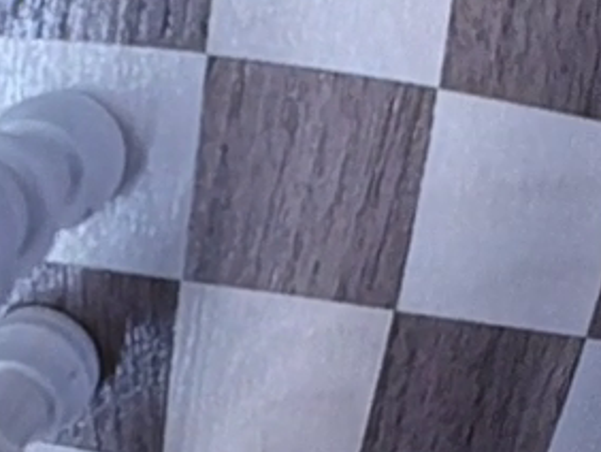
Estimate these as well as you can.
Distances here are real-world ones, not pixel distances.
The distance separating the spot at (367, 312) and the spot at (84, 280) is roughly 0.04 meters.
The depth of the spot at (120, 412) is 0.10 meters.
The range from the camera to the spot at (367, 312) is 0.10 meters.
distance from the spot at (120, 412) to the spot at (312, 205) is roughly 0.04 meters
The z-distance from the camera to the spot at (273, 222) is 0.10 meters.
